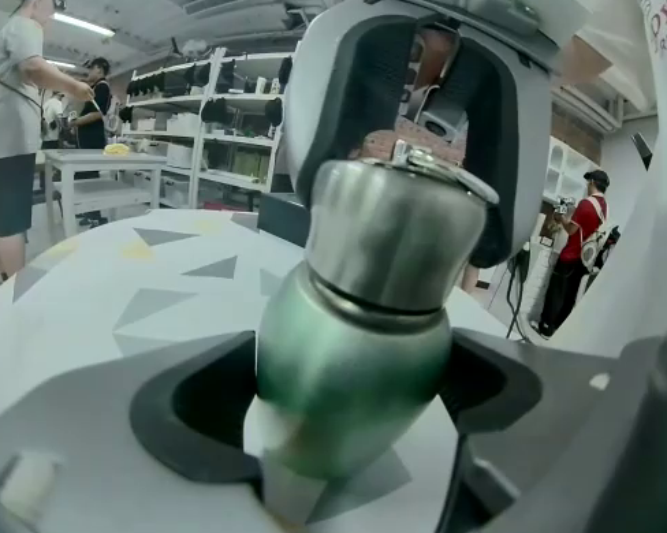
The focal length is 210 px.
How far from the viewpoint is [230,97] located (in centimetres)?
149.1

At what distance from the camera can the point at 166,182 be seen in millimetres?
2035

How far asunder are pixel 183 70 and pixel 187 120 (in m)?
0.75

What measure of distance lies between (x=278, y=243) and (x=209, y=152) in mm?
2537

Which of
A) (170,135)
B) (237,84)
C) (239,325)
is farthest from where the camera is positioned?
(170,135)

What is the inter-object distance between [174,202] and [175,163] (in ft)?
1.59

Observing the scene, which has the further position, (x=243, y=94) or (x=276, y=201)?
(x=243, y=94)

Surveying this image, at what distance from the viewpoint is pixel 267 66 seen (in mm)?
1415

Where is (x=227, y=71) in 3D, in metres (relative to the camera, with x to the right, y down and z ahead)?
(-1.108, -1.872, 1.368)

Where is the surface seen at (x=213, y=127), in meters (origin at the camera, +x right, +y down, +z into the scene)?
(-1.389, -1.506, 1.821)

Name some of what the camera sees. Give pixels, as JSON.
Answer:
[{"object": "travel cup", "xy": [350, 357]}, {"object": "silver lid", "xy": [386, 228]}]

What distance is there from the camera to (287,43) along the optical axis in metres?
1.66

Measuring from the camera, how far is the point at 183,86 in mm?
1602

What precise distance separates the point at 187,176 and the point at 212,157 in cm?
37.6

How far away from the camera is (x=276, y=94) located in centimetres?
142.3

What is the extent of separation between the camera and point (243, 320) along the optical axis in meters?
0.17

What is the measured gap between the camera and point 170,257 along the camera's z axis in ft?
0.71

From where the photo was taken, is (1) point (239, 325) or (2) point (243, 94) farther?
(2) point (243, 94)
